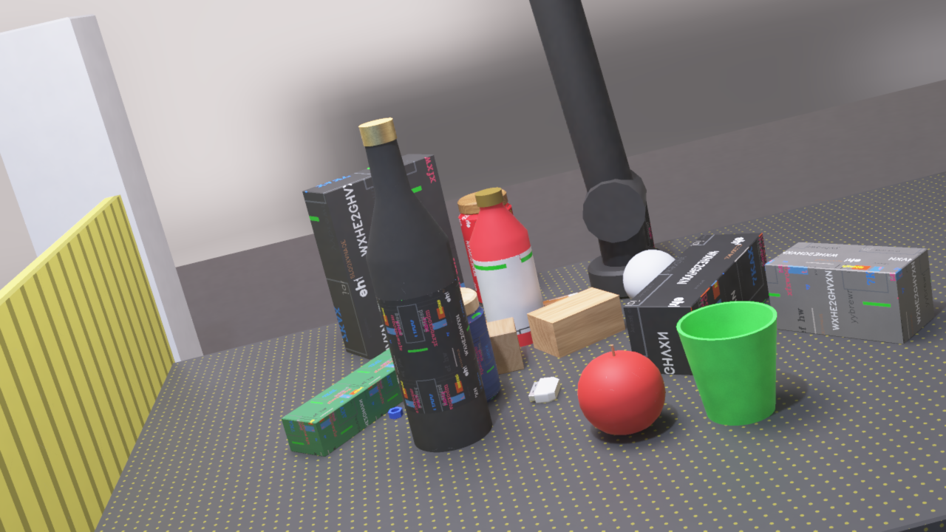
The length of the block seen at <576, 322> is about 10.2 cm.
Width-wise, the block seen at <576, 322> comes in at 5.8 cm.
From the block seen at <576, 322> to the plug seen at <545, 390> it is 12.4 cm.
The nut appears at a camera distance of 105.1 cm.
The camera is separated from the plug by 101.1 cm.
